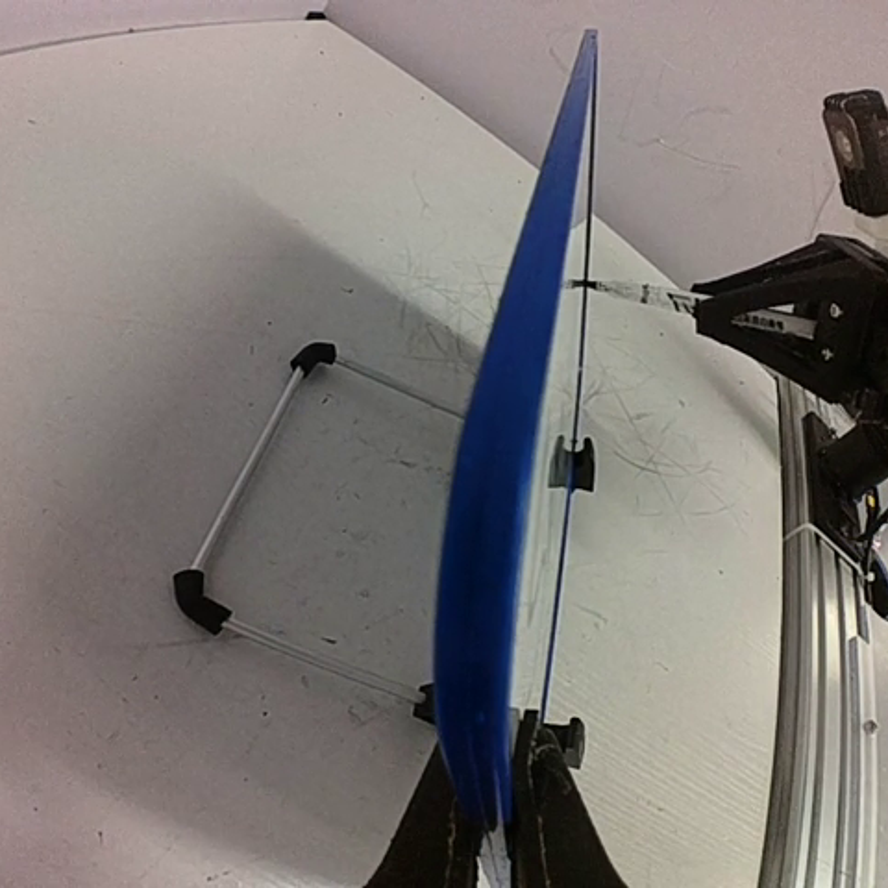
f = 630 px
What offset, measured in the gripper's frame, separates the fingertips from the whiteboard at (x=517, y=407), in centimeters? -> 0.1 centimeters to the right; 6.6 centimeters up; 1.3 centimeters back
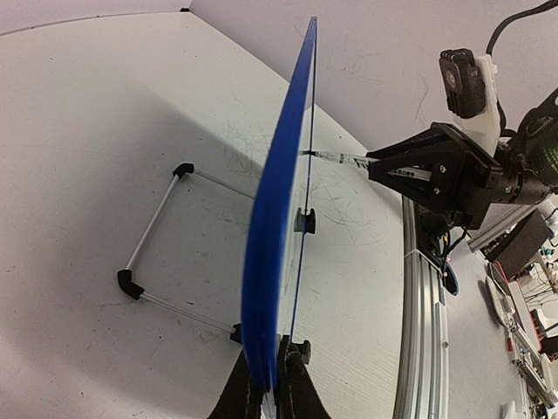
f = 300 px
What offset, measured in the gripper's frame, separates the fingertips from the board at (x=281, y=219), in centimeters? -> 0.1 centimeters to the right; 6.2 centimeters up; 1.7 centimeters back
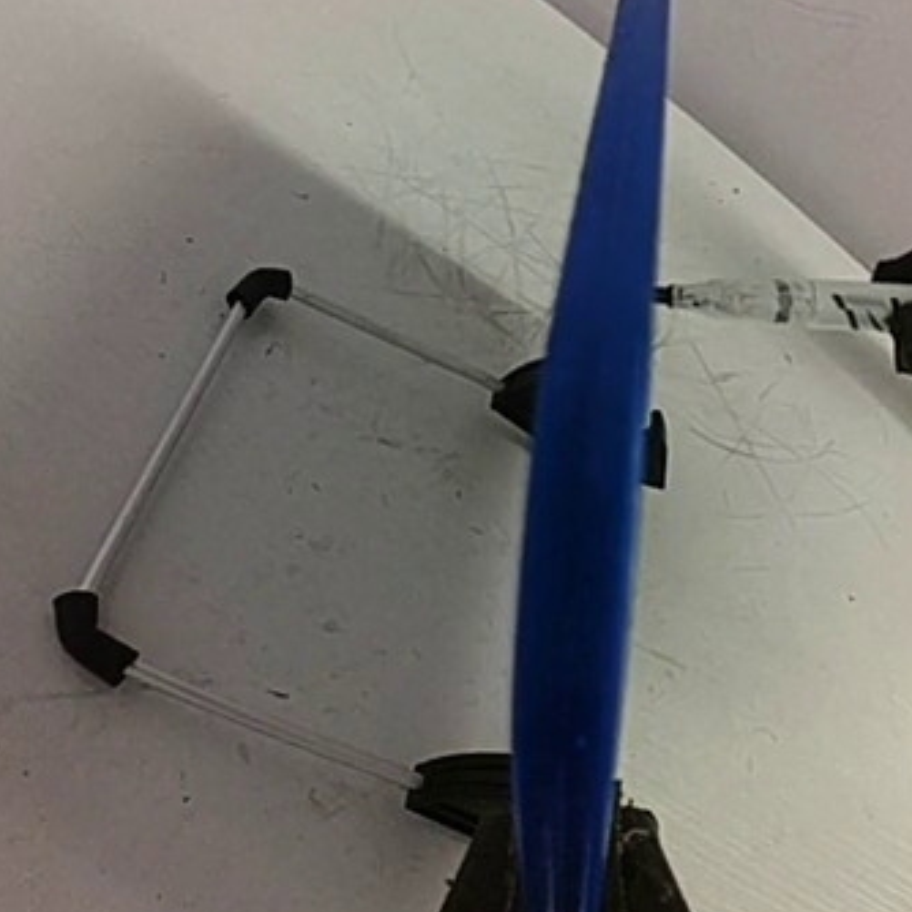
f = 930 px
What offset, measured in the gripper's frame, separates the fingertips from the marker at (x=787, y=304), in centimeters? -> 4.2 centimeters to the right; 2.0 centimeters up; 10.8 centimeters forward
